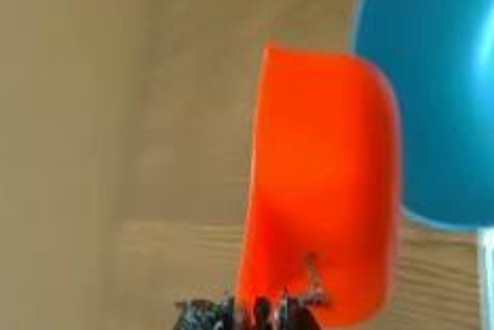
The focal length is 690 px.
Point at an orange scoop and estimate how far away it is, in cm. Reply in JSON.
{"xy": [328, 140], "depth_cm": 12.6}
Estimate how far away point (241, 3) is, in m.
0.746
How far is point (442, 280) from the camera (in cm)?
38.2
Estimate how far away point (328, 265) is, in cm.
12.1
